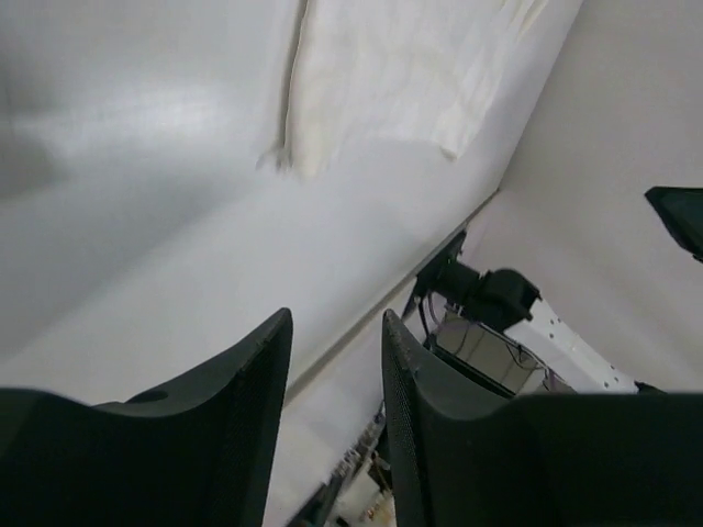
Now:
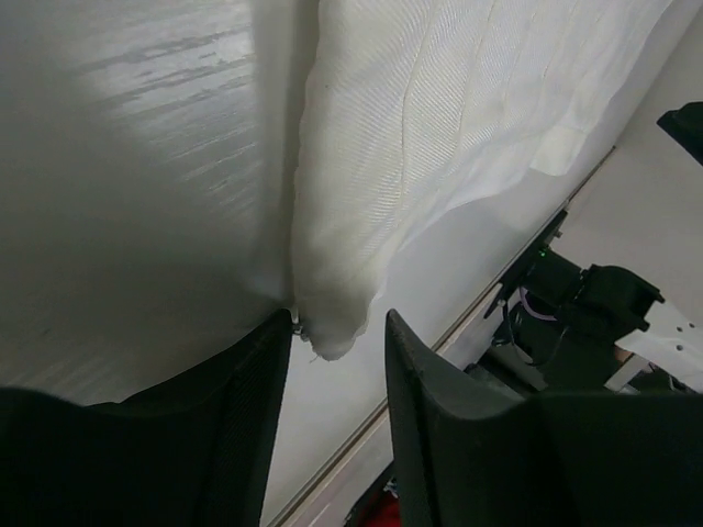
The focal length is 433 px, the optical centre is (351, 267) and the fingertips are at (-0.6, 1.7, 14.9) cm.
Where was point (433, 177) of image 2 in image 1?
[366, 96]
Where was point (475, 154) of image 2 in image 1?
[394, 94]
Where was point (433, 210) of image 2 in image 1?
[368, 124]
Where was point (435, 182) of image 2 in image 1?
[369, 100]
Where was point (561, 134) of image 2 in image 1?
[453, 120]
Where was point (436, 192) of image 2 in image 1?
[370, 108]
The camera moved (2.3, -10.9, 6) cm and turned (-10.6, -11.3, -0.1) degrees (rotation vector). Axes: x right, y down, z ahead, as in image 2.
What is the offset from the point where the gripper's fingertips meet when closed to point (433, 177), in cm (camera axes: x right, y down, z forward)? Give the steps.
Match in image 1: (366, 96)
Lens distortion: small
Corrected for the turn = (366, 96) rotated by (10.6, 11.3, 0.1) degrees = (460, -12)
Shift in y = -12 - 177 = -189 px
Pixels from centre = -12 - 267 = -279 px
Depth = (focal length · move down - pixels from centre · move ahead) / shift = (433 · (-10.9) - (-279) · 6) / (-189) = (-4719.7 - (-1674)) / (-189) = -3045.7 / (-189) = 16.1 cm
Right of the camera = (x - centre x) · depth / focal length = (433 - 351) · 16.1 / 433 = 3.0 cm
Down from the camera = (y - centre y) · depth / focal length = (177 - 267) · 16.1 / 433 = -3.3 cm
From the fingertips = (right, down, depth) - fingertips = (3.0, -3.3, 16.1) - (-0.6, 1.7, 14.9) = (3.6, -5.0, 1.2) cm
If I closed now, would that point be between the fingertips? no
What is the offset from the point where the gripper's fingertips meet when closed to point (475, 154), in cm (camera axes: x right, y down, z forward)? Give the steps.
Match in image 1: (394, 94)
Lens distortion: small
Corrected for the turn = (394, 94) rotated by (10.6, 11.3, 0.1) degrees = (493, -18)
Shift in y = -18 - 154 = -172 px
Pixels from centre = -18 - 267 = -285 px
Depth = (focal length · move down - pixels from centre · move ahead) / shift = (433 · (-10.9) - (-285) · 6) / (-172) = (-4719.7 - (-1710)) / (-172) = -3009.7 / (-172) = 17.5 cm
Right of the camera = (x - centre x) · depth / focal length = (475 - 351) · 17.5 / 433 = 5.0 cm
Down from the camera = (y - centre y) · depth / focal length = (154 - 267) · 17.5 / 433 = -4.6 cm
From the fingertips = (right, down, depth) - fingertips = (5.0, -4.6, 17.5) - (-0.6, 1.7, 14.9) = (5.6, -6.3, 2.6) cm
If I closed now, would that point be between the fingertips? no
